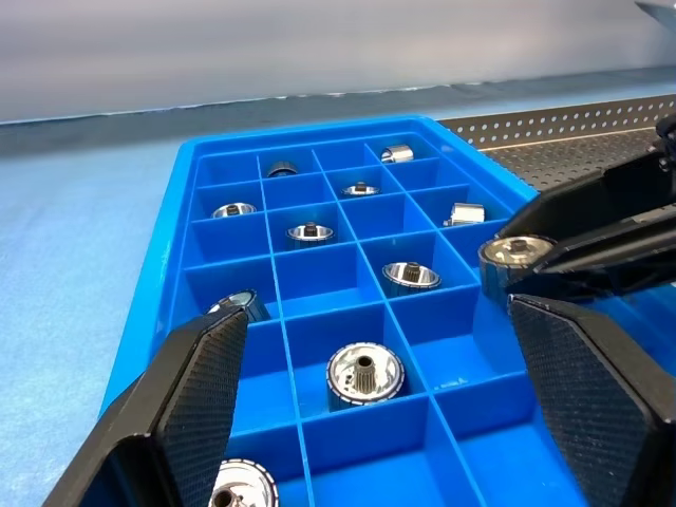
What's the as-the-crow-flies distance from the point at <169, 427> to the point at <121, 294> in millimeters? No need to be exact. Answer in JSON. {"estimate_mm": 243}
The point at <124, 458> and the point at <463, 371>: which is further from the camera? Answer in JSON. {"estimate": "point at <463, 371>"}
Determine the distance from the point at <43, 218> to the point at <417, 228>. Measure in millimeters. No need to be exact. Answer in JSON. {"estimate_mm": 322}
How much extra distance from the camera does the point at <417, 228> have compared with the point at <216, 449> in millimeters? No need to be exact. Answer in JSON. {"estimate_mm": 204}
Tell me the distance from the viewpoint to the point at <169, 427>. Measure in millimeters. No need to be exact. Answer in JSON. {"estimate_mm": 64}
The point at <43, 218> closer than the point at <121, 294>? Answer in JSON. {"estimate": false}
